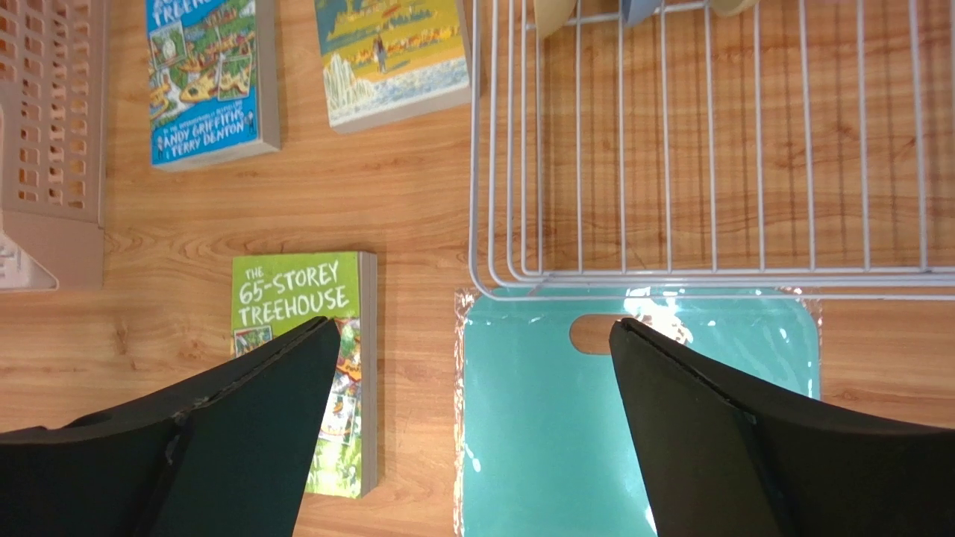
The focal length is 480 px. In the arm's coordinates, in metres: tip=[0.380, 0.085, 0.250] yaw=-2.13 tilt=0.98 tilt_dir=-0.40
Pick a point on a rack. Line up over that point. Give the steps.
Rack: pixel (711, 151)
Where the gripper would land: (545, 313)
Offset right in the picture ≈ 0.124 m
Offset up in the picture ≈ 0.117 m
Picture right, in the arm's axes = (cos(yaw), sin(yaw)) = (cos(-2.13), sin(-2.13)) = (-0.531, -0.848)
Picture up, in the arm's axes = (-sin(yaw), cos(yaw)) = (0.848, -0.531)
Move = offset right · picture right + offset up · picture up = 0.124 · (-0.531, -0.848) + 0.117 · (0.848, -0.531) = (0.033, -0.167) m
Goal = tip + move = (0.380, 0.085) + (0.033, -0.167) = (0.413, -0.082) m
Distance to move = √(0.033² + (-0.167)²) = 0.170 m
Lined up before moving (within 0.02 m)? 0.170 ≥ 0.02, so no
